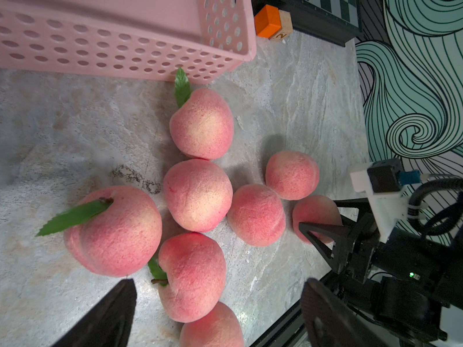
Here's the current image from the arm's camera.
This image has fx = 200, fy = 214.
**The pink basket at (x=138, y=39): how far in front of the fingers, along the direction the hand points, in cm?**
around 12.6 cm

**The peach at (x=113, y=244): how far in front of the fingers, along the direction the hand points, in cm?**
around 4.6 cm

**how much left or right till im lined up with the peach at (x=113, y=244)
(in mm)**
left 77 mm

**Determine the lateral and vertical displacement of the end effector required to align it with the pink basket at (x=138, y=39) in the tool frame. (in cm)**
left 6.4 cm, up 11.0 cm

